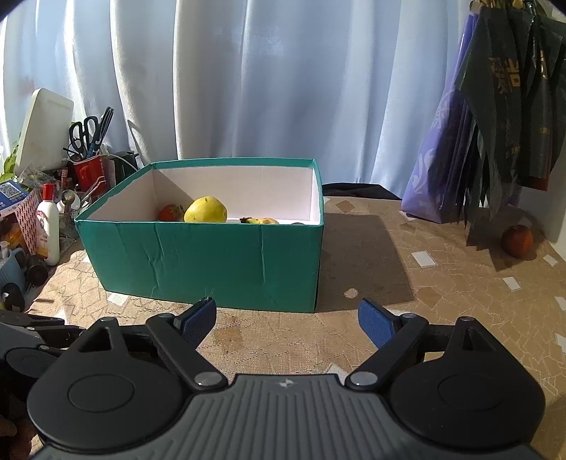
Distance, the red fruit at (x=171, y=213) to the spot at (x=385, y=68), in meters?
0.544 m
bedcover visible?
No
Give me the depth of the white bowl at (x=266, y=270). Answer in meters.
This image doesn't seem to have a white bowl in it.
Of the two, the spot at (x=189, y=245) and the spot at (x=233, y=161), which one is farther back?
The spot at (x=233, y=161)
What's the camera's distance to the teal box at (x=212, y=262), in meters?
0.248 m
